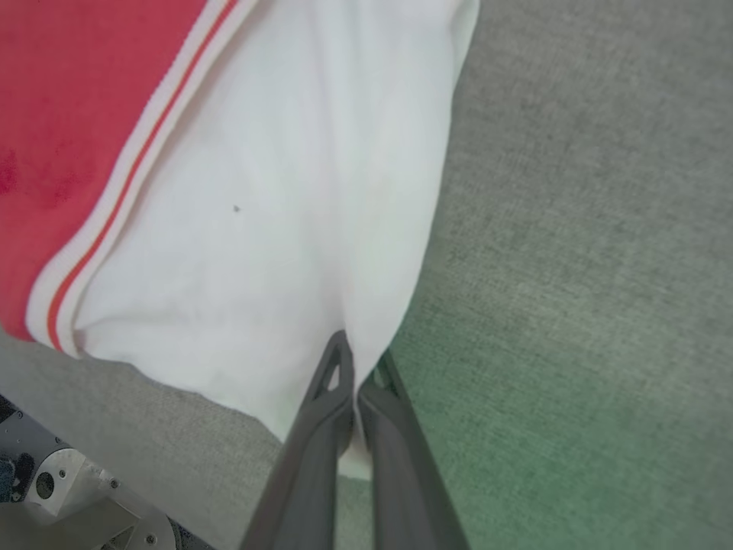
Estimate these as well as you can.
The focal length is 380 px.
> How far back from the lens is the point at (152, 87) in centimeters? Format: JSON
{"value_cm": 11.3}
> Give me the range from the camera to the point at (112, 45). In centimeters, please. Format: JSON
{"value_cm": 11.5}
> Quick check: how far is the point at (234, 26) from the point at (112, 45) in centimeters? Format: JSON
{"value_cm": 4.5}
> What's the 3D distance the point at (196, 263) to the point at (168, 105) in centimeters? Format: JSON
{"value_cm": 5.0}
